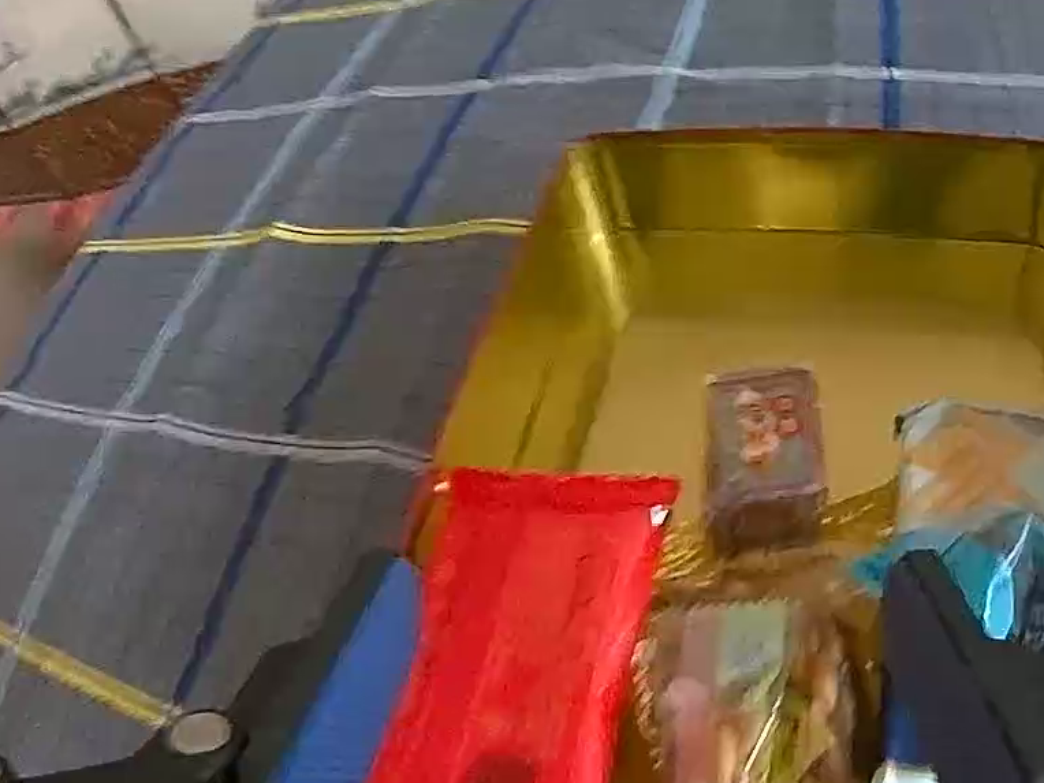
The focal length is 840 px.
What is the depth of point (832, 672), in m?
0.169
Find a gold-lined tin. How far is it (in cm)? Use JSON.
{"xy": [831, 224], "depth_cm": 29.4}
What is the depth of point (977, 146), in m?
0.252
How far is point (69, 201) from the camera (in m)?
1.631
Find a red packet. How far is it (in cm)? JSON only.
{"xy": [515, 688], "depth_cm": 16.6}
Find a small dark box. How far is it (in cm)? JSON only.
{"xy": [761, 440], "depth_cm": 22.5}
